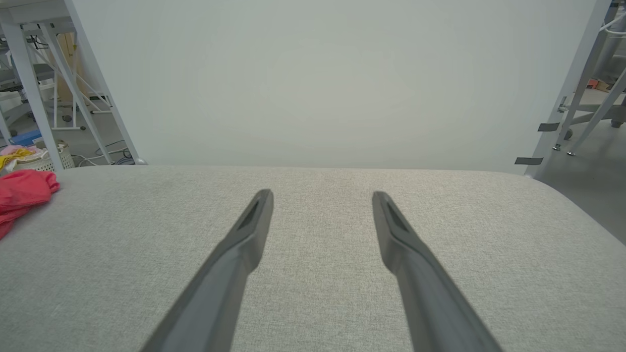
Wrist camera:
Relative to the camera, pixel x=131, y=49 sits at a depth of 63.3 centimetres.
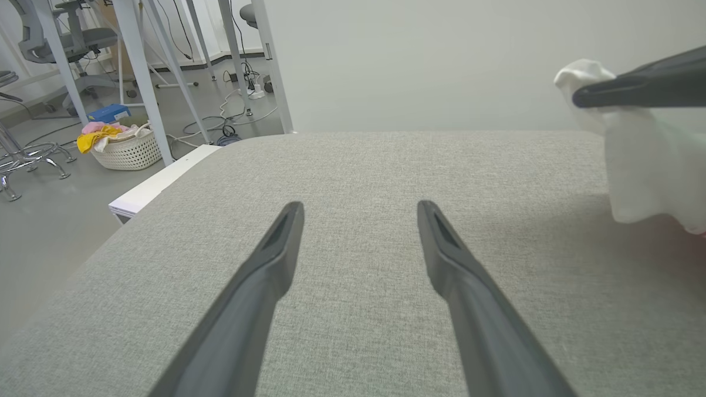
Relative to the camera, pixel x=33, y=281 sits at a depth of 76.7 centimetres.
